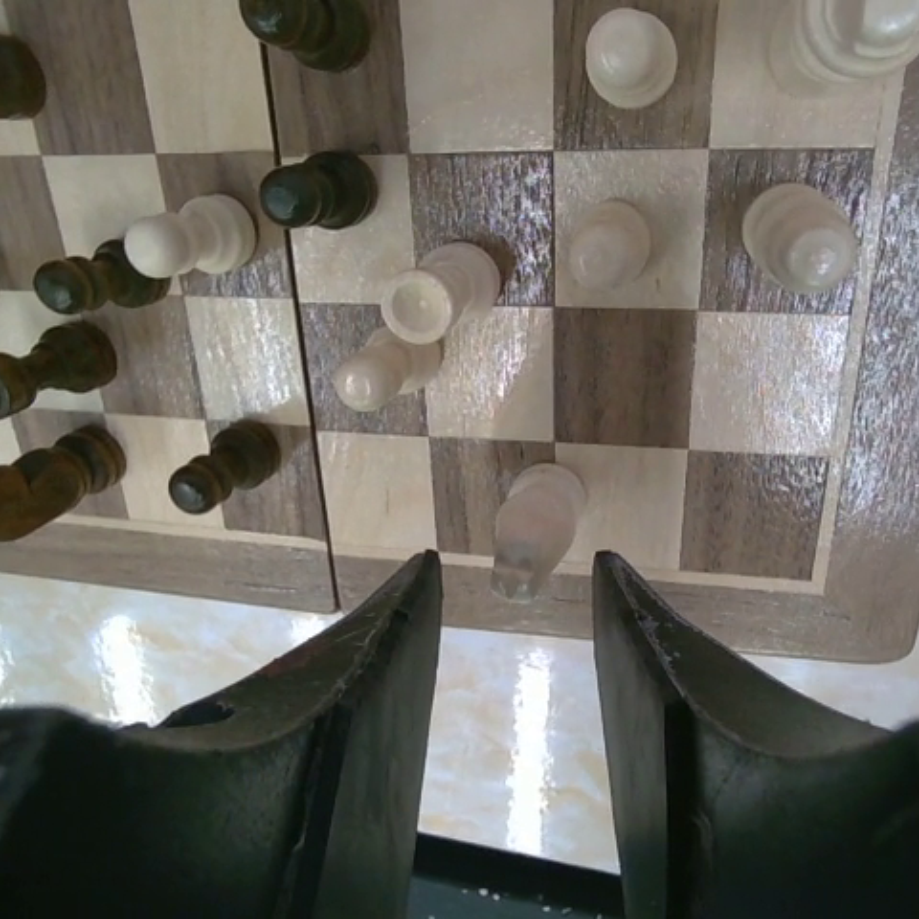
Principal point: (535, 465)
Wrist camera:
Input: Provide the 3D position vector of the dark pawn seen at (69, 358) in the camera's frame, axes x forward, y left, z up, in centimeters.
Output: (17.5, 11.0, 2.5)
